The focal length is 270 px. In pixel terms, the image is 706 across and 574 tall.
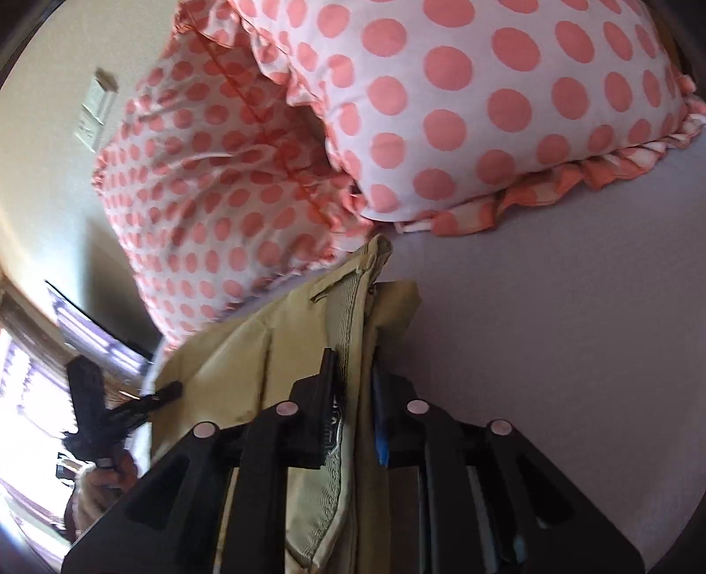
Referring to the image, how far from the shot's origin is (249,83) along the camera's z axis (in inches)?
9.93

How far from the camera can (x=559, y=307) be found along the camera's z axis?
0.12 meters

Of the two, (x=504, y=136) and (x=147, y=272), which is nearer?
(x=504, y=136)

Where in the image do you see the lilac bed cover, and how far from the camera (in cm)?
(552, 331), 11.3 cm

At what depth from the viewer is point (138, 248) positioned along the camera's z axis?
36.0 centimetres

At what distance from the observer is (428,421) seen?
0.227ft

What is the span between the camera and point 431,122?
148 millimetres

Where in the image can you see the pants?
[349, 318]

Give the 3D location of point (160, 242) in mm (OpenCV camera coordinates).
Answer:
(-290, -68, 333)

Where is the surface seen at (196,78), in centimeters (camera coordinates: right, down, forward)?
(-19.3, -25.8, 21.8)

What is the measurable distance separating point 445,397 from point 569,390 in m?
0.07

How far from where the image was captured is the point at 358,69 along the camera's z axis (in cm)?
14.2

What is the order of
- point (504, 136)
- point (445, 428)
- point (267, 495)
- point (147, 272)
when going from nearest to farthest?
1. point (267, 495)
2. point (445, 428)
3. point (504, 136)
4. point (147, 272)

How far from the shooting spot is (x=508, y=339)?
12.8 centimetres

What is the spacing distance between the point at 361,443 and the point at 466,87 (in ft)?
0.64

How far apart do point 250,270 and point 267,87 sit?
23.4cm

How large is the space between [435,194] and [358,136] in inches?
2.97

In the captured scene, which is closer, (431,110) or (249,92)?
(431,110)

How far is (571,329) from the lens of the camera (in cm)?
10.6

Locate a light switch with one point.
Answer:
[95, 111]
